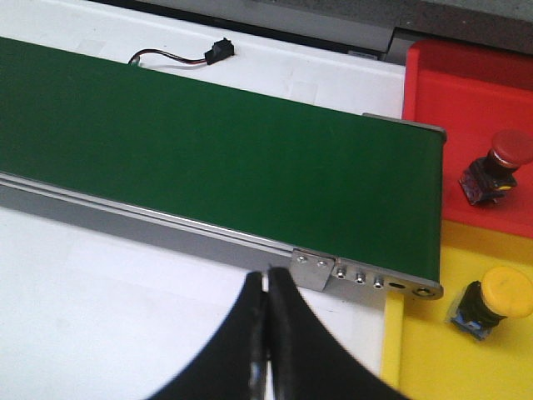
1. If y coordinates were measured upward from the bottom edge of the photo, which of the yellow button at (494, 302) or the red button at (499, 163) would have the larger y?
The red button
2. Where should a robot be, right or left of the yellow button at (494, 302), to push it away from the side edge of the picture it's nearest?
Right
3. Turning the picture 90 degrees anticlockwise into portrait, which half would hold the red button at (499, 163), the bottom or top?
Top
